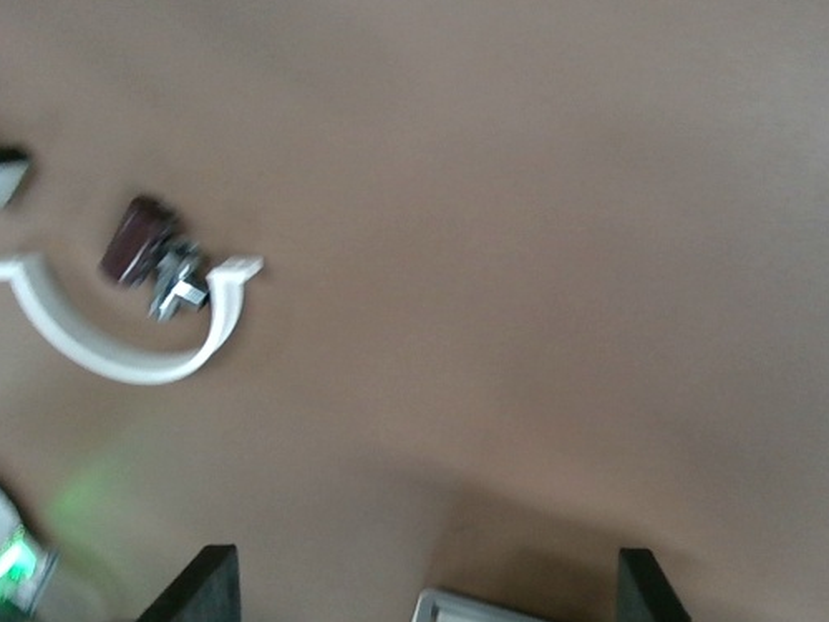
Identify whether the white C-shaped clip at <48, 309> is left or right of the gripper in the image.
left
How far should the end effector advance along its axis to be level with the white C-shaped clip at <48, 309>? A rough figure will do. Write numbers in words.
thirty-one centimetres
